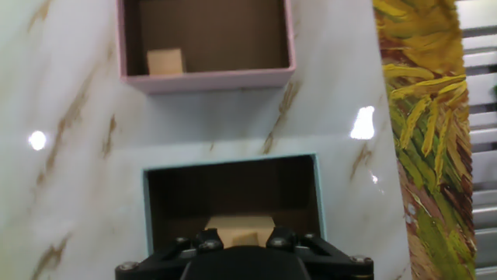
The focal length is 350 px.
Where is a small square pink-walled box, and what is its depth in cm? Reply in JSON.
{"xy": [231, 34], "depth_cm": 35.7}
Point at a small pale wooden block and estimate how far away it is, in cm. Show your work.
Pixel: (165, 59)
Endpoints: (149, 63), (183, 61)
Apparent size = √((183 − 149)² + (63 − 61)²) = 34 px
Actual size ≈ 3.1 cm
Depth = focal length × actual size / apparent size = 350 × 3.1 / 34 = 31.9 cm
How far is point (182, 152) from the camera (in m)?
0.35
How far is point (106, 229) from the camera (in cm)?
34.6
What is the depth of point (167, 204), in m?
0.34
